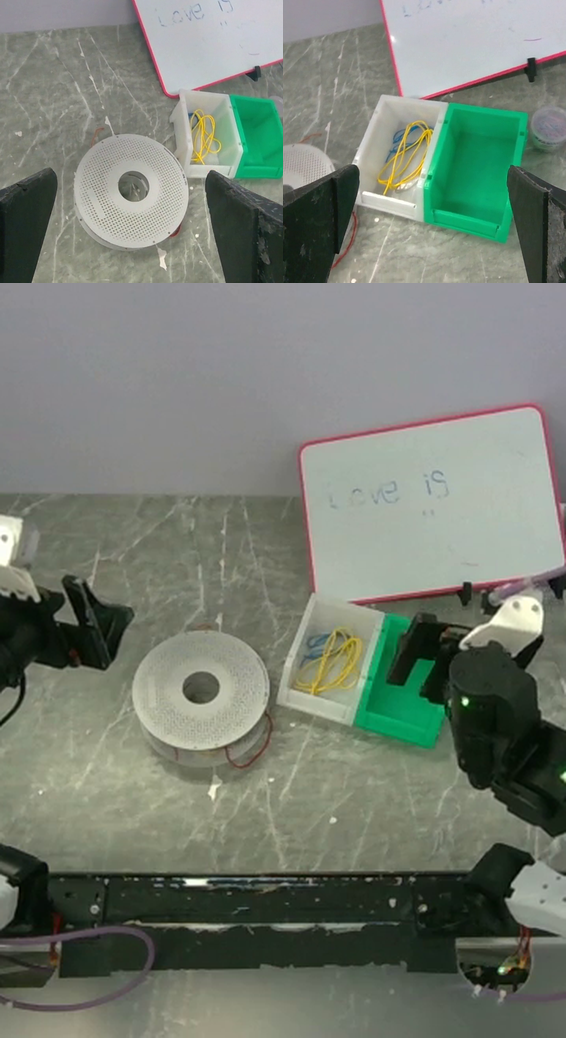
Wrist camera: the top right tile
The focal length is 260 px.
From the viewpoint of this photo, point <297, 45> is 0.691 meters away.
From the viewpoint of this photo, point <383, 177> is 0.460 meters away.
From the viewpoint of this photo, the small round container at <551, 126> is 0.373 meters away.
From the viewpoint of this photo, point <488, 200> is 0.398 meters away.
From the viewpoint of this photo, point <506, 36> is 0.433 meters away.
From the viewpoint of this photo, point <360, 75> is 0.586 meters away.
